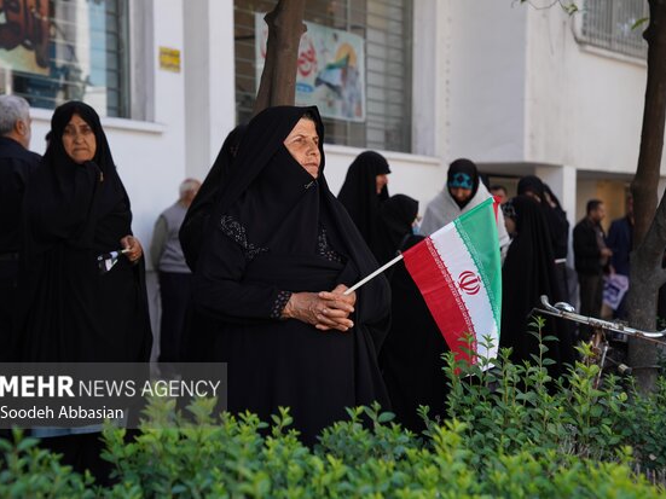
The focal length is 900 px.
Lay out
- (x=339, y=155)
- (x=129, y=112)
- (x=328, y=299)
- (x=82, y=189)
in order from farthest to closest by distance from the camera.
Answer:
1. (x=339, y=155)
2. (x=129, y=112)
3. (x=82, y=189)
4. (x=328, y=299)

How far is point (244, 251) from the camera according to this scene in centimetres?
320

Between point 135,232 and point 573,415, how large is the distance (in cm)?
549

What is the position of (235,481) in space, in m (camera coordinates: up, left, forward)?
(-0.50, 0.21, 1.91)

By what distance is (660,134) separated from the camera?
198 inches

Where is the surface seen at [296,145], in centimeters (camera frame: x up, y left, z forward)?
(38, 13, 330)

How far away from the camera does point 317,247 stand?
3.27 metres

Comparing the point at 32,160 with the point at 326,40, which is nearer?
the point at 32,160

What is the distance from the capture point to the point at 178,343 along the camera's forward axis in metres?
8.06

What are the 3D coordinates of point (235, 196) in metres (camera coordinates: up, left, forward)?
(0.19, 0.35, 3.22)

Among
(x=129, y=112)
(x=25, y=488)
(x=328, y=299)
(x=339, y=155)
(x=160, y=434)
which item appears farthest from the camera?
(x=339, y=155)

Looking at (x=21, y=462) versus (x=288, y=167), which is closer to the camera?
(x=21, y=462)

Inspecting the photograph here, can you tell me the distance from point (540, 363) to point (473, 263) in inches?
17.7

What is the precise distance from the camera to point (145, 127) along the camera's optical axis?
7.61 metres

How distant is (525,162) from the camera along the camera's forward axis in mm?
11311

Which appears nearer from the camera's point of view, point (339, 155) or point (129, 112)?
point (129, 112)

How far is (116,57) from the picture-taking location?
7.95 metres

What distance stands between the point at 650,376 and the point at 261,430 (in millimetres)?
2378

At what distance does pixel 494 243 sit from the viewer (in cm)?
333

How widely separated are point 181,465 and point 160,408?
0.51ft

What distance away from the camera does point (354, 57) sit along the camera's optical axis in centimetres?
1062

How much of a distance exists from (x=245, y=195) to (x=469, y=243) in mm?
844

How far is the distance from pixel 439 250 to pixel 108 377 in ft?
6.12
